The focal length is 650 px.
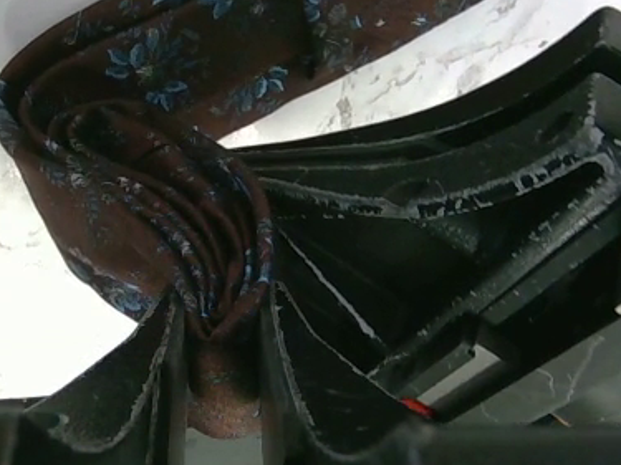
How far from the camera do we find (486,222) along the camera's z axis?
5.30 inches

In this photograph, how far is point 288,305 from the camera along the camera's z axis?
12.5 centimetres

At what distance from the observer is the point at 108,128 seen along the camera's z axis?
15.4 cm

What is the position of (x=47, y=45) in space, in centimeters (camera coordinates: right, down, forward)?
(-7.1, -5.0, 16.6)

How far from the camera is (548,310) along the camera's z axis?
13.8cm

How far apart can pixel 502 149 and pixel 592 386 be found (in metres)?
0.05

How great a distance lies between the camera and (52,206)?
14.9 centimetres

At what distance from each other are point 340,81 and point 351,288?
0.10 m

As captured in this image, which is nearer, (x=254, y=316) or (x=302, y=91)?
(x=254, y=316)

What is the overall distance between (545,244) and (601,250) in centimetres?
1.1

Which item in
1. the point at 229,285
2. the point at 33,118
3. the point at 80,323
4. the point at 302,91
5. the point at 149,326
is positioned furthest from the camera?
the point at 80,323

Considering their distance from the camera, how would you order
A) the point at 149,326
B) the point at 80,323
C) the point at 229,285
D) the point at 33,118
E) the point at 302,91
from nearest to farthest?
the point at 149,326, the point at 229,285, the point at 33,118, the point at 302,91, the point at 80,323

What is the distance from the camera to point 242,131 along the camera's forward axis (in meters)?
0.22

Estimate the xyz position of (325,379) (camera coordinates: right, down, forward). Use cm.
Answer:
(0.2, 2.0, 9.0)

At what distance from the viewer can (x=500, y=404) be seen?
0.14 m

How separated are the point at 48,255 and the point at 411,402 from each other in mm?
128

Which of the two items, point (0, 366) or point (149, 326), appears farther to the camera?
point (0, 366)

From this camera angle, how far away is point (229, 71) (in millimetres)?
191

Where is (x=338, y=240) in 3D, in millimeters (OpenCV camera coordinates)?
(7, 2, 164)

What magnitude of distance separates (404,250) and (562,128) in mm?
49

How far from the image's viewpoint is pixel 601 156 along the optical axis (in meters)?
0.11

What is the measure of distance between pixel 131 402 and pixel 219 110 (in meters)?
0.13
